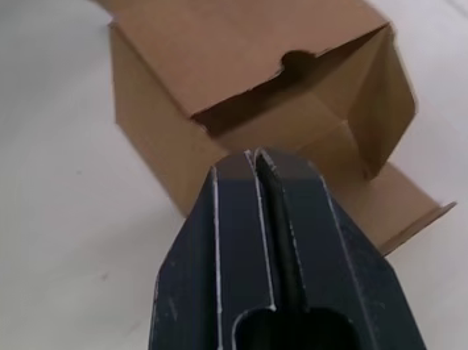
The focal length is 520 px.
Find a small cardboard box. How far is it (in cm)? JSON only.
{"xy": [244, 49], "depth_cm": 20.1}
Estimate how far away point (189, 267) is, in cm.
6.5
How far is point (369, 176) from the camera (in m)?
0.244
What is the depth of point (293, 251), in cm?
6.5
